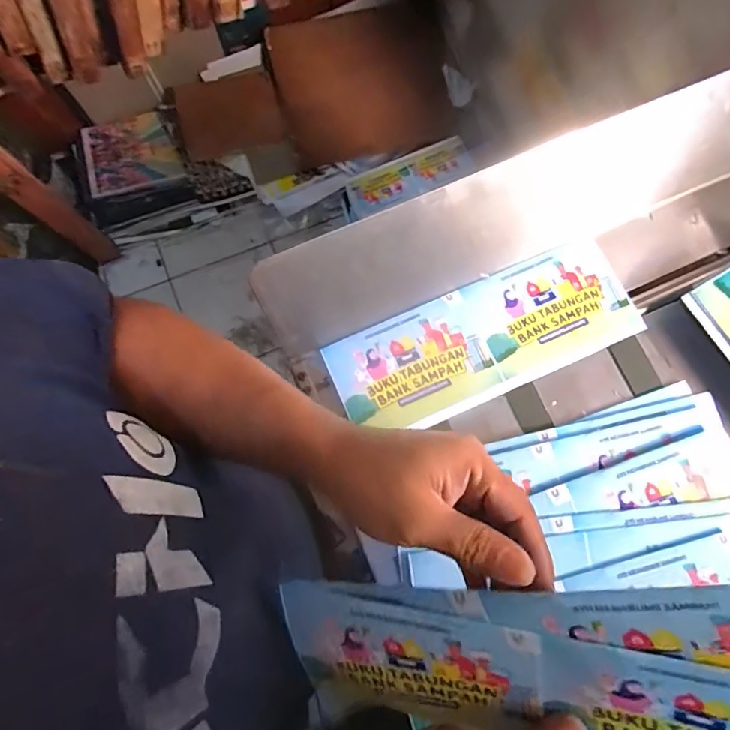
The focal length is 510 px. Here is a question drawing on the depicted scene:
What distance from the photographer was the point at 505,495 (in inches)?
10.28

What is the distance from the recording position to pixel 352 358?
0.52 m

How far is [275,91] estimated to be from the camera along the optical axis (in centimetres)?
153.5

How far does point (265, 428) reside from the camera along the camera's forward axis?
31.0cm

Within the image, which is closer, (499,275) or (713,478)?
(713,478)

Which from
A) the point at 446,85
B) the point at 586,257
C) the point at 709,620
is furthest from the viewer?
the point at 446,85

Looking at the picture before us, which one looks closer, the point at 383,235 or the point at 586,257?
the point at 383,235

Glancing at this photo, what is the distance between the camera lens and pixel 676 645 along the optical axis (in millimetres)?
236

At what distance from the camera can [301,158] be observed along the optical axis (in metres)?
1.69

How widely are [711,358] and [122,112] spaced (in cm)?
162.9

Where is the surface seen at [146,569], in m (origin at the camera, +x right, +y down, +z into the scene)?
(-0.107, 0.100, 0.257)

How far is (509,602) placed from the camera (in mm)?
261

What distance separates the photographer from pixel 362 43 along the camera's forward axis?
149.0cm

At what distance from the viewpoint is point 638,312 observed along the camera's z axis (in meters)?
0.51

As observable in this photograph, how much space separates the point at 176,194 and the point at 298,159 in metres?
0.43

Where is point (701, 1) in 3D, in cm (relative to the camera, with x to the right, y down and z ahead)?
(72.5, -78.3, 108.2)

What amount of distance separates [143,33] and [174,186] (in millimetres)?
599

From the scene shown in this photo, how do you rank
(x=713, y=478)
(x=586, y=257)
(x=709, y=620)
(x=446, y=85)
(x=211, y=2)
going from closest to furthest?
(x=709, y=620)
(x=713, y=478)
(x=586, y=257)
(x=211, y=2)
(x=446, y=85)

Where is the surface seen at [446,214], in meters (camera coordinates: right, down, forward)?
(0.077, -0.141, 0.479)

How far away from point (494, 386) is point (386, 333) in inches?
4.72

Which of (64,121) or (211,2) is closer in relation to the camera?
(211,2)

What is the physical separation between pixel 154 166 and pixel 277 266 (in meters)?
1.22

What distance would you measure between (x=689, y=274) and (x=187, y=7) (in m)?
0.90
